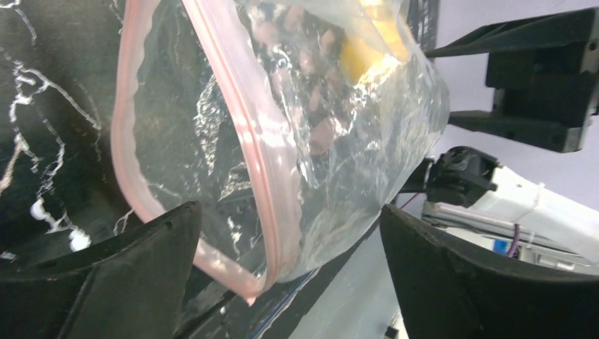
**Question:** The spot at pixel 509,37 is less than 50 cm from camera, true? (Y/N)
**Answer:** Y

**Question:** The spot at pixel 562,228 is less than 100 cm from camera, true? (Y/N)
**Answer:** Y

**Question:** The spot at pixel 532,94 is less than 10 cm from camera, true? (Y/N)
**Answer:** N

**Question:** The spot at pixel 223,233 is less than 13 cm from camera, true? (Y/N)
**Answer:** N

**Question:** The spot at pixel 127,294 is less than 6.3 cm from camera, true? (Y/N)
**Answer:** N

